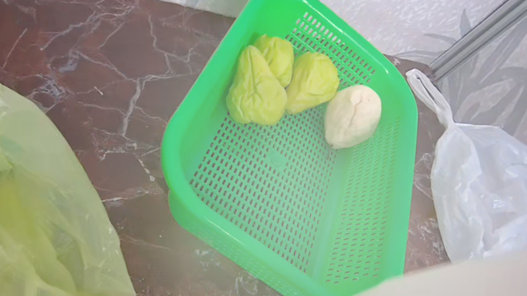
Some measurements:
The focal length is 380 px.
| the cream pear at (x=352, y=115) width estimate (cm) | 7.5 |
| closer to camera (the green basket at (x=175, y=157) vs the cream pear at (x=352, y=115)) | green basket |
